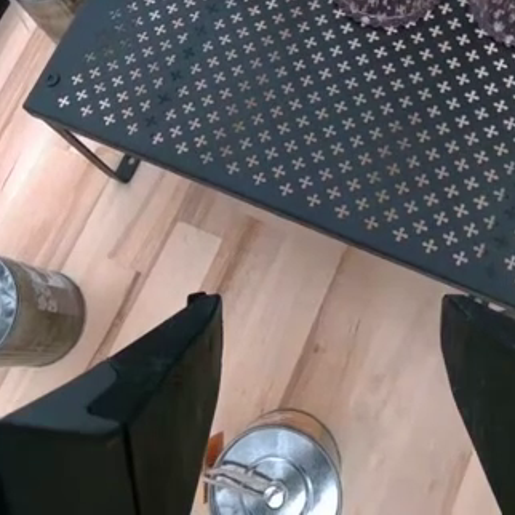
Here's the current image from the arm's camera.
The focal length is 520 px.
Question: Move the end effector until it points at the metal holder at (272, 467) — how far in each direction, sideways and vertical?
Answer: 2.0 cm to the left and 16.7 cm down.

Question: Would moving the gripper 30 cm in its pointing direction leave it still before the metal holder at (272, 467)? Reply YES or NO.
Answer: NO.

